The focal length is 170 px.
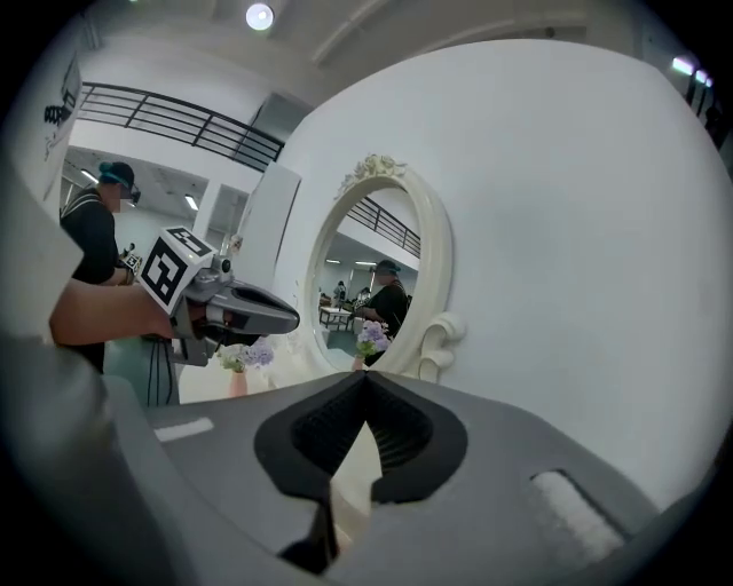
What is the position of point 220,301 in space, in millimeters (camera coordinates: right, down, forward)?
(-155, 15, 152)

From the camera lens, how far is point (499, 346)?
234 millimetres

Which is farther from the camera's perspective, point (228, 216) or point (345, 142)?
point (228, 216)

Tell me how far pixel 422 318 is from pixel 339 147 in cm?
94.8

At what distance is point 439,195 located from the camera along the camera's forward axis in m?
0.343

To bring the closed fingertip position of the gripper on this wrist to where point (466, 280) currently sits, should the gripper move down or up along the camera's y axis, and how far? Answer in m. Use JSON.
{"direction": "up", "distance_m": 0.065}

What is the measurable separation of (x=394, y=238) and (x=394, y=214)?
6.8cm

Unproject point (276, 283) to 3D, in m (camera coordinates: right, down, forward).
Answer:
(-0.567, -0.028, 1.025)

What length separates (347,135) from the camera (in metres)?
0.724

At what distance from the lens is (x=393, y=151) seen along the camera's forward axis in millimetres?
461

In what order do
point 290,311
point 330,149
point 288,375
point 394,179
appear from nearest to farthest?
point 290,311 < point 394,179 < point 288,375 < point 330,149

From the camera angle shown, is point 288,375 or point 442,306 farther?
point 288,375

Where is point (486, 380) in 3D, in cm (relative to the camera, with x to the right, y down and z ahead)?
(20.2, 15.7, 23.7)

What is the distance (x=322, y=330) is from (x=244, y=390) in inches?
12.72

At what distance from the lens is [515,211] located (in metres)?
0.235

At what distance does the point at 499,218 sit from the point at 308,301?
62.3 centimetres

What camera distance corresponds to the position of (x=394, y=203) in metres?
0.429

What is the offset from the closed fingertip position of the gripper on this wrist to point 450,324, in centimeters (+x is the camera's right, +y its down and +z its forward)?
(14.4, 0.7, 15.5)

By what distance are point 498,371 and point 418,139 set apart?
0.594 meters

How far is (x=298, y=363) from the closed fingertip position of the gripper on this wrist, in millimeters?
611

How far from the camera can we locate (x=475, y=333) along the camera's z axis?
0.265 meters

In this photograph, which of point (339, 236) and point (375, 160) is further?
point (339, 236)

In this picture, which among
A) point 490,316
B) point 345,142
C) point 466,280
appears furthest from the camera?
point 345,142

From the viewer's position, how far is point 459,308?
292mm

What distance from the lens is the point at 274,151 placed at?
2.614 meters

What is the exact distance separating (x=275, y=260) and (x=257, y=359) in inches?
36.42

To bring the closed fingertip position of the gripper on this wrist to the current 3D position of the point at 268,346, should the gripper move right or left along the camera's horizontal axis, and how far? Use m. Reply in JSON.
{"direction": "left", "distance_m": 0.220}
